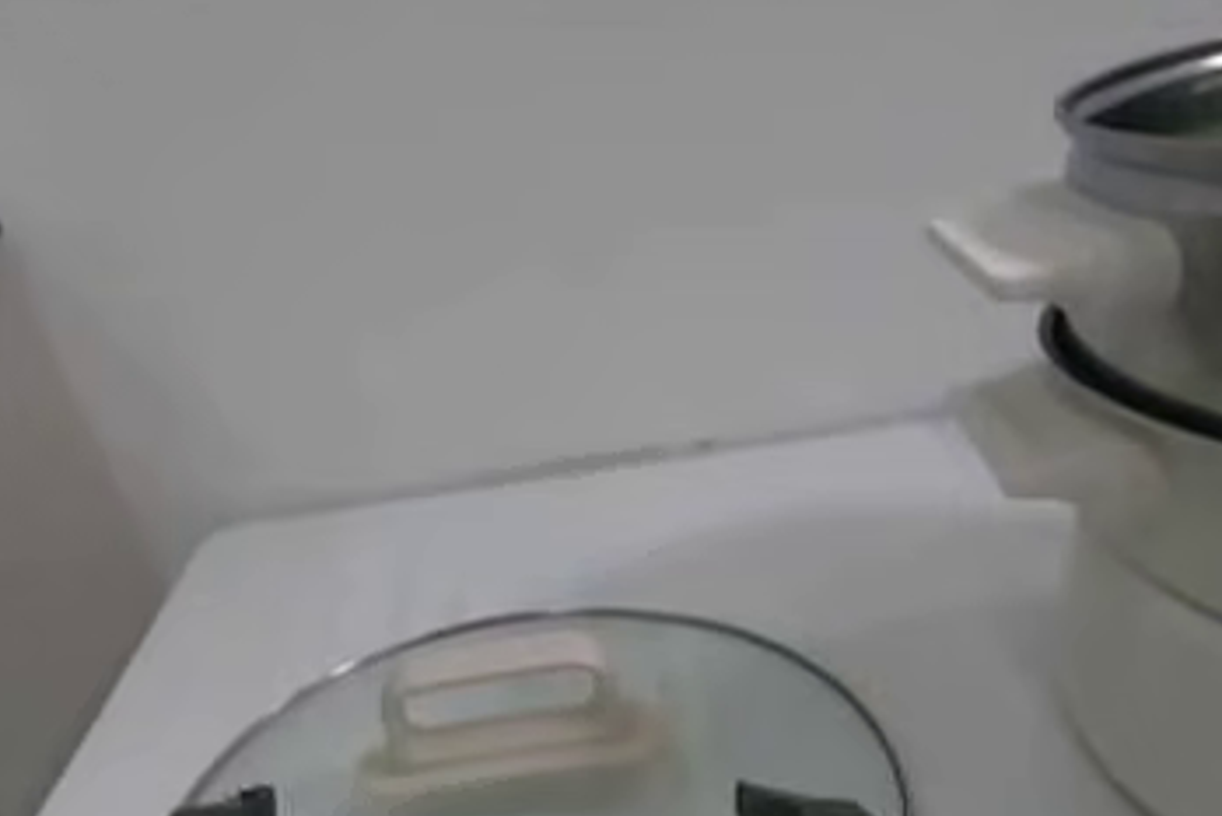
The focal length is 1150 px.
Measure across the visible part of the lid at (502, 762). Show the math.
Real span ≈ 28.2 cm
Opposite edges: (214, 768), (893, 755)
Span in the image = √((893 − 214)² + (768 − 755)²) = 679 px
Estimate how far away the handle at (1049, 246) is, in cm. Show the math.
Real span ≈ 6.4 cm
Opposite edges: (940, 246), (1174, 246)
Span in the image = 1174 − 940 = 234 px
Depth = focal length × real span / span in the image = 1150 × 6.4 / 234 = 31.5 cm
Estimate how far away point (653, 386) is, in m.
0.723
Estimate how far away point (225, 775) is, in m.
0.502
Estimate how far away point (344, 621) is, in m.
0.615
